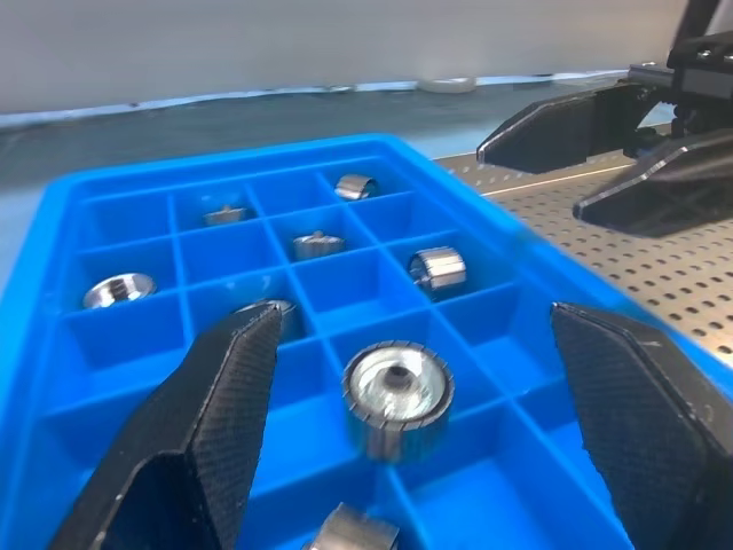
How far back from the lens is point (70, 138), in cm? 49.5 centimeters
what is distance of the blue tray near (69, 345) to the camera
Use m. 0.195 meters
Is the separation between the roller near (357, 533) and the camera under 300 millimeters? Yes
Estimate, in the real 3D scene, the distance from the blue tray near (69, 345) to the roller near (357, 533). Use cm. 15.0 centimeters
